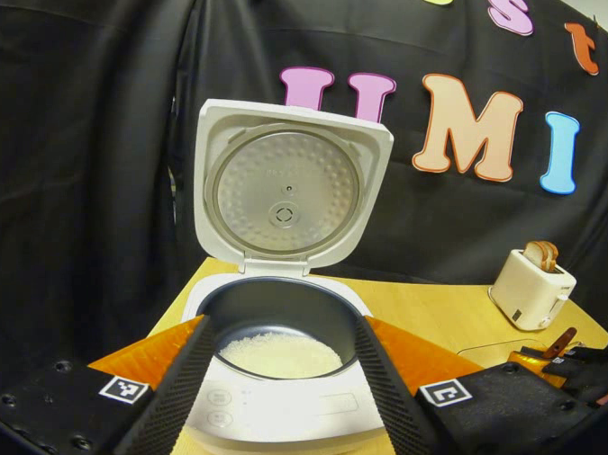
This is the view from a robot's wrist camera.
Is pixel (205, 306) further away from the camera than pixel (421, 195)?

No

Which of pixel (499, 95) or pixel (45, 223) is the shorter distance from the camera?

pixel (45, 223)

dist pixel (404, 114) to pixel (412, 1) in inches? Roughly is fine. Digits only.

16

Less than 40 inches from the camera: is that where pixel (450, 247) is?

Yes

